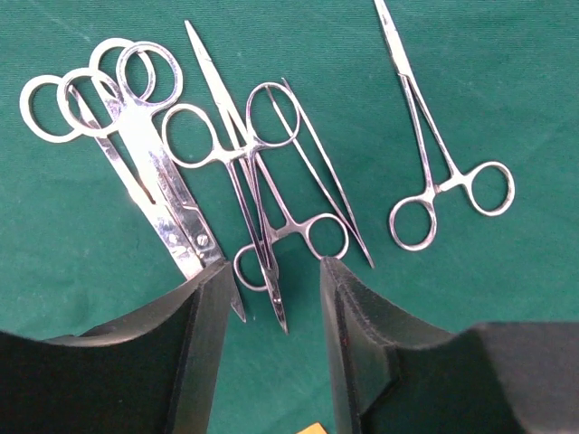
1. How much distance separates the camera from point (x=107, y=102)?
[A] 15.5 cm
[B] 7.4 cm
[A]
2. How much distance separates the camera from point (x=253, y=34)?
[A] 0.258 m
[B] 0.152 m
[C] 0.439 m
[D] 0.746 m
[B]
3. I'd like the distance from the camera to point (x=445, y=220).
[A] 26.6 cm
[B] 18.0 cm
[B]
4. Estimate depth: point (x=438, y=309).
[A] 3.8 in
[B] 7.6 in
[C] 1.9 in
[B]
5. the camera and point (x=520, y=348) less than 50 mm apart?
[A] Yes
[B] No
[A]
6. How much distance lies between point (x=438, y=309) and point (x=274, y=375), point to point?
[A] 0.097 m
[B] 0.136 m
[A]
